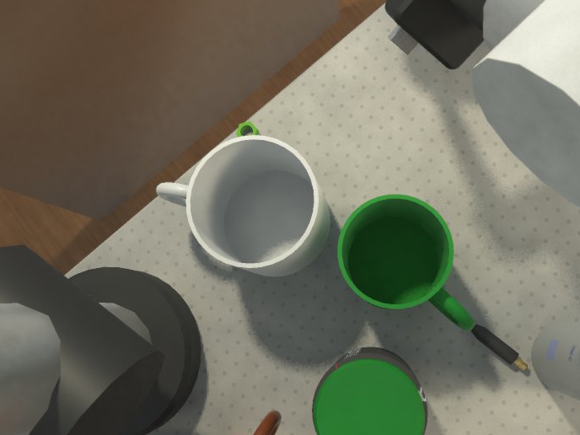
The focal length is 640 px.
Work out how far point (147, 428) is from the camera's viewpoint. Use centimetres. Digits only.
48.9

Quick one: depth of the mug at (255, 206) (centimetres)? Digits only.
53.4

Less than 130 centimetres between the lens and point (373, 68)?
yes

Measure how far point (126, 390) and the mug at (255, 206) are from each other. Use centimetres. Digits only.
19.5

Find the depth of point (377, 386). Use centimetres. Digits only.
39.4

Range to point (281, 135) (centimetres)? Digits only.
54.5

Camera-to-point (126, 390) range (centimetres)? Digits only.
39.5

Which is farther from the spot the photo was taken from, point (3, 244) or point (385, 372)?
point (3, 244)

